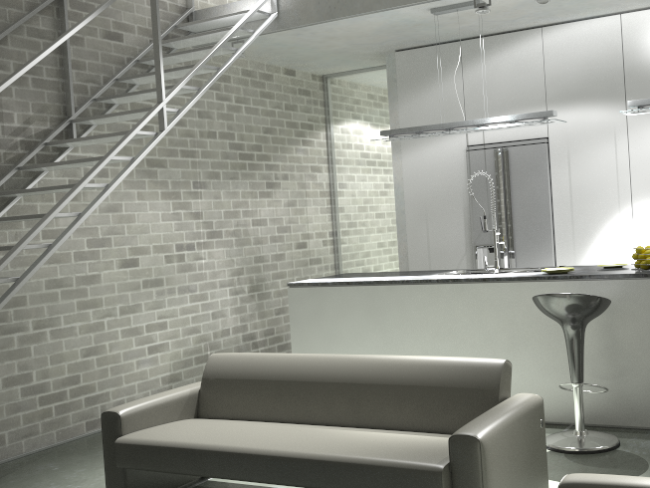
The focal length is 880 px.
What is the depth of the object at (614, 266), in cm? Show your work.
Edges: (601, 267), (627, 266)
Physical size ~ 18.2 cm
Size in pixels = sqrt((627 - 601)**2 + (267 - 266)**2) = 26 px
Depth = focal length * physical size / size in pixels = 880 * 18.2 / 26 = 616.0 cm
